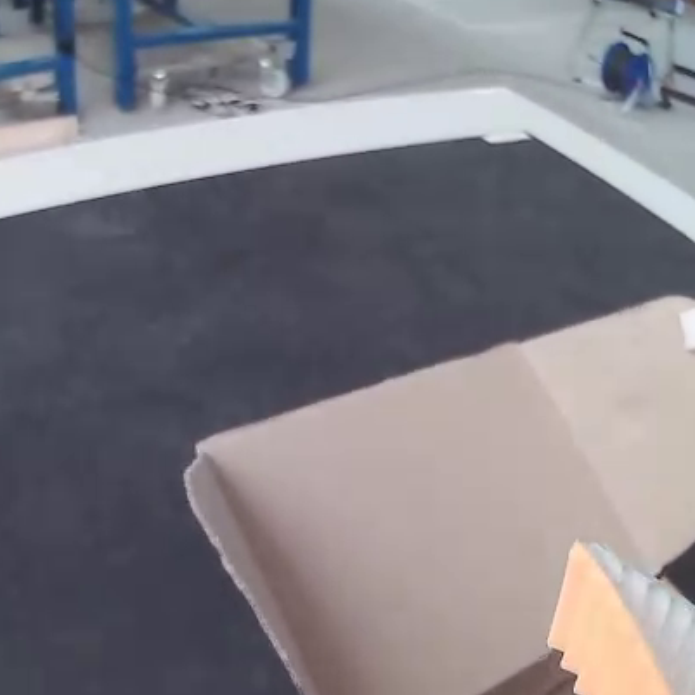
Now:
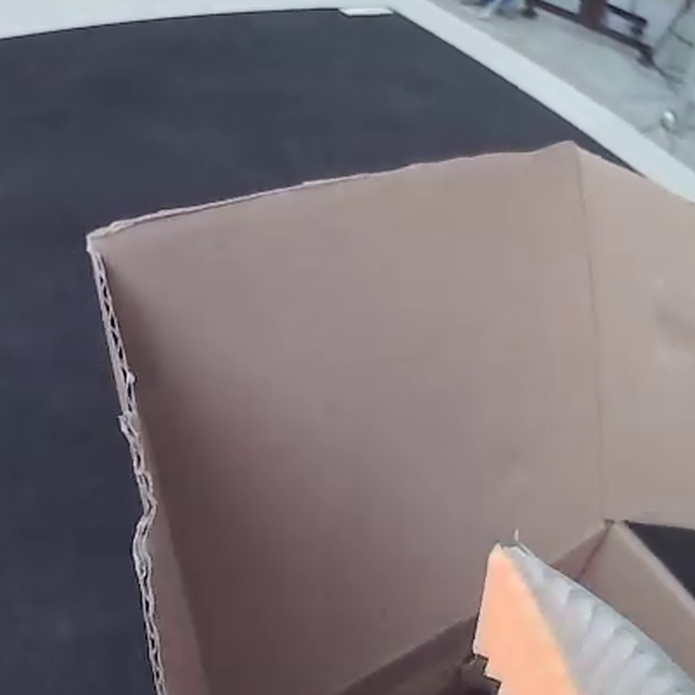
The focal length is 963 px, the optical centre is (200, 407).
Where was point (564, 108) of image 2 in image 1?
[674, 215]
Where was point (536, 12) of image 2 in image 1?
[671, 103]
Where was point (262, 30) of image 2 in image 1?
[413, 164]
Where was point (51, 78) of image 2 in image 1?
[230, 220]
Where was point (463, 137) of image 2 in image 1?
[590, 258]
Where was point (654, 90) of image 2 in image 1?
out of view
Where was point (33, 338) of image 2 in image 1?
hidden
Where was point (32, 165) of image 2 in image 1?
[220, 302]
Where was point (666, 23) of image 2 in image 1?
out of view
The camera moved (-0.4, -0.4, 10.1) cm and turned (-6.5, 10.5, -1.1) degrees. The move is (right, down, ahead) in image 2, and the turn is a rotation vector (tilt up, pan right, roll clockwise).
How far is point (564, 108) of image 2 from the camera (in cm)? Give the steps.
In image 1: (674, 215)
Lens distortion: too large to triangulate
Depth by eye ≈ 79.4 cm
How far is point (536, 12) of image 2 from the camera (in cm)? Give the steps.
In image 1: (671, 103)
Lens distortion: too large to triangulate
Depth by eye ≈ 362.1 cm
